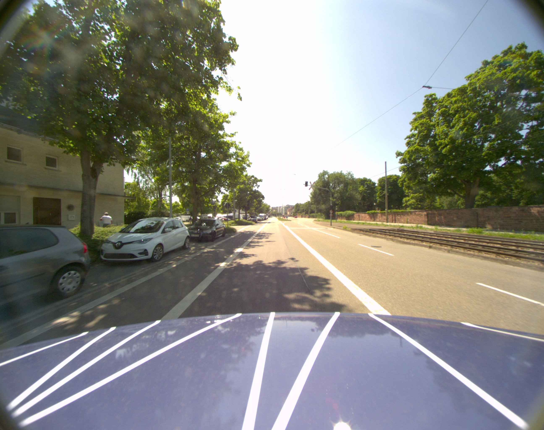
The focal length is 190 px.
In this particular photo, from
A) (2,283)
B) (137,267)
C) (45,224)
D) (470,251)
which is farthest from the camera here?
(45,224)

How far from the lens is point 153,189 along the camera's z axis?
2332 cm

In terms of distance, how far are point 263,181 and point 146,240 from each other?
43584 millimetres

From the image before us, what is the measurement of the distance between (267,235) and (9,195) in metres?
15.4

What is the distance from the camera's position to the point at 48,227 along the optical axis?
471 inches

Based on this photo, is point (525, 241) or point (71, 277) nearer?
point (71, 277)

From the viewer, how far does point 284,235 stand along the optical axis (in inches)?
662

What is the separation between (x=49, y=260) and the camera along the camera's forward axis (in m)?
3.57

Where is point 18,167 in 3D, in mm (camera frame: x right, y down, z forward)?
(-14281, -2809, 10718)

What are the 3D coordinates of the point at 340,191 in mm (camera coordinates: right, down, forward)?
(22379, -8575, 63621)

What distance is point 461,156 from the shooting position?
797 inches

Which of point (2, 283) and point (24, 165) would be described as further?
point (24, 165)

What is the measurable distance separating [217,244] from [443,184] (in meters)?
26.1

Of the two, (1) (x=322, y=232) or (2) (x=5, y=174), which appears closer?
(2) (x=5, y=174)

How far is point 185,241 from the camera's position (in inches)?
366

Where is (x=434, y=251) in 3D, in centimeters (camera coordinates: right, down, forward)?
(771, 161, 911)

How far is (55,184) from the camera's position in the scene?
1229 centimetres

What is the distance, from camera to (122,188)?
16905mm

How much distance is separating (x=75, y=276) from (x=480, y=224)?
28638mm

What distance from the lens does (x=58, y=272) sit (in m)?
3.64

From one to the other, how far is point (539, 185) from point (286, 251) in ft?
90.9

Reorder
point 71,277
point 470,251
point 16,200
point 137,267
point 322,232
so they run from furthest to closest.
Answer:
point 322,232, point 16,200, point 470,251, point 137,267, point 71,277

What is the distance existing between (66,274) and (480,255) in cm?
1404
